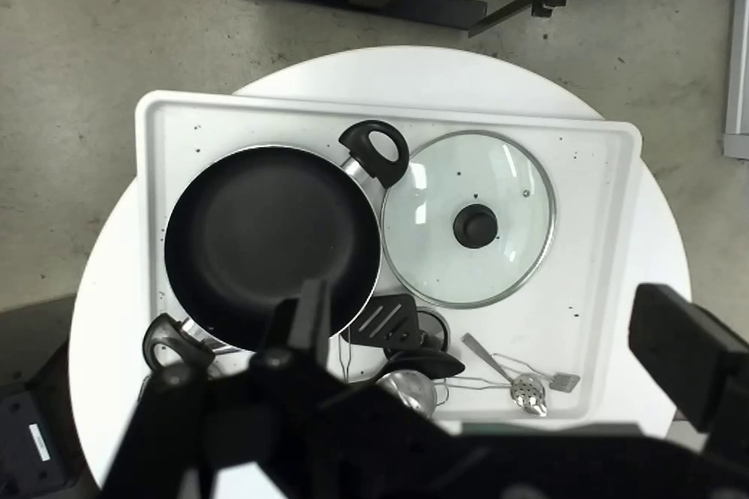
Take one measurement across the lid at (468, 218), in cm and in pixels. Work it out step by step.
Actual size ≈ 24.5 cm
Opposite edges: (417, 294), (519, 145)
Apparent size = sqrt((519 - 417)^2 + (294 - 145)^2) = 181 px
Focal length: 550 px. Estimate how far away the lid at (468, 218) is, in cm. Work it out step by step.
Depth = focal length * actual size / apparent size = 550 * 24.5 / 181 = 74.4 cm
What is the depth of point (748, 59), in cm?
159.6
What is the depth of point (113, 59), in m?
1.399
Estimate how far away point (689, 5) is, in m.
1.596
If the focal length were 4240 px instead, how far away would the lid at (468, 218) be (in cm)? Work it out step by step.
Depth = focal length * actual size / apparent size = 4240 * 24.5 / 181 = 573.9 cm
